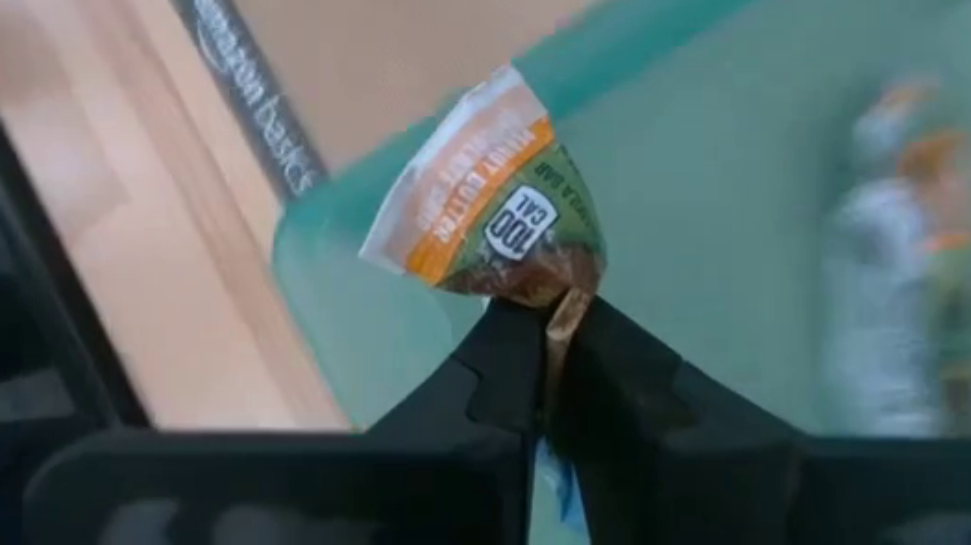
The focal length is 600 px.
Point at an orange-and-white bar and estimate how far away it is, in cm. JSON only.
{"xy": [479, 202], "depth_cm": 8.9}
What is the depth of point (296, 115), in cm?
23.2
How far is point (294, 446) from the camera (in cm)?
3.5
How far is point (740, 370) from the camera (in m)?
0.191
